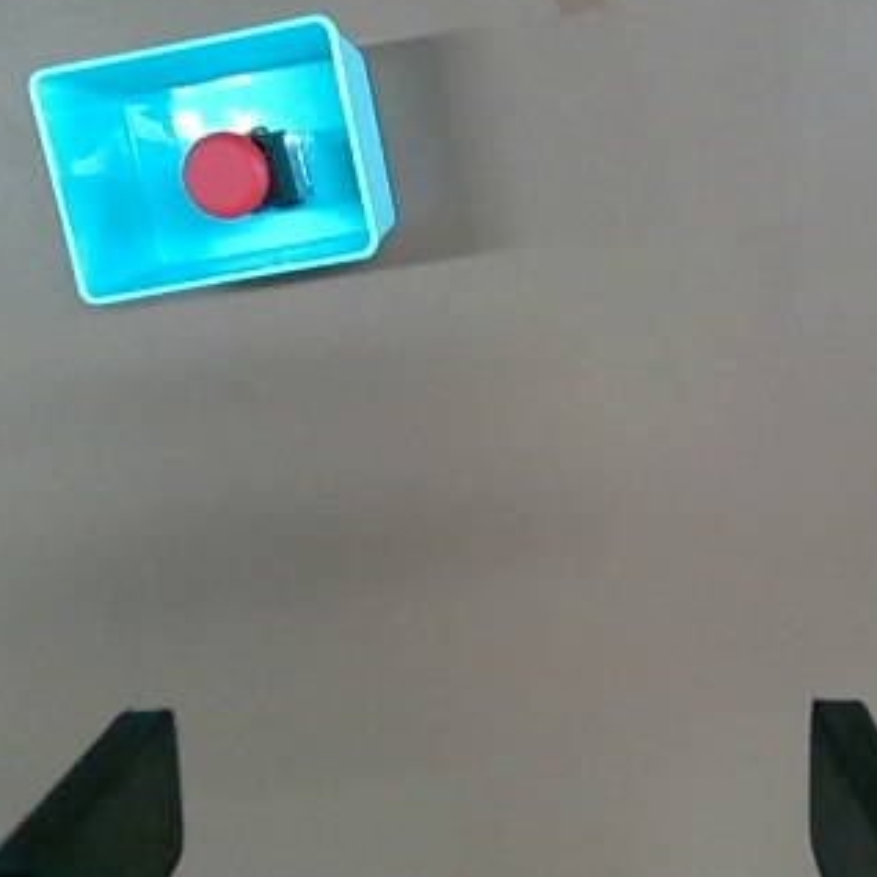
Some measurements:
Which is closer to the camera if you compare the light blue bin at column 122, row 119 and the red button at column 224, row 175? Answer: The red button sits closer.
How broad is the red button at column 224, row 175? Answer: About 3.8 cm, judging by the image.
